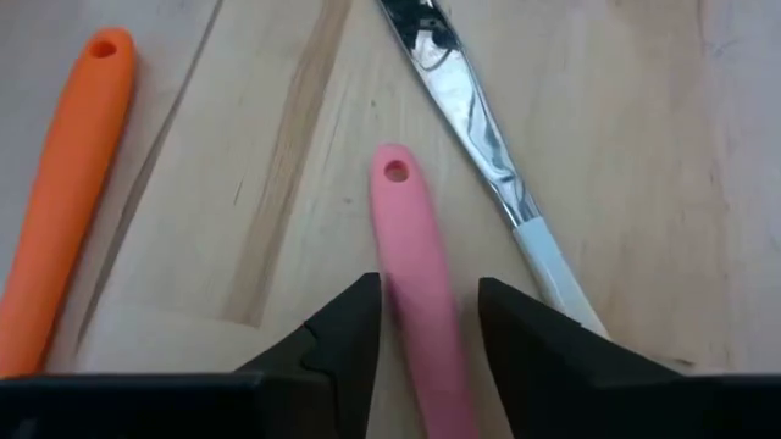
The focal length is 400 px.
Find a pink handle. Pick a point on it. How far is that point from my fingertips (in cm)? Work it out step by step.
Where the fingertips would meet: at (430, 292), depth ≈ 11.0 cm
Pink handle: at (415, 293), depth ≈ 10.1 cm
Forward = object depth - fingertip depth = 10.1 - 11.0 = -0.9 cm
Right of the fingertips ≈ -0.5 cm
Down from the fingertips ≈ -0.1 cm
Distance = √(forward² + right² + down²) = √((-0.9)² + (-0.5)² + (-0.1)²) = 1.0 cm
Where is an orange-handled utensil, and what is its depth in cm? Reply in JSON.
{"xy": [67, 196], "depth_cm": 9.8}
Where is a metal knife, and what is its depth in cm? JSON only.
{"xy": [470, 122], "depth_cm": 11.9}
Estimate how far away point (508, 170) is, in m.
0.115
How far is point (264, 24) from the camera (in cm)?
12.7
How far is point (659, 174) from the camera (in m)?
0.122
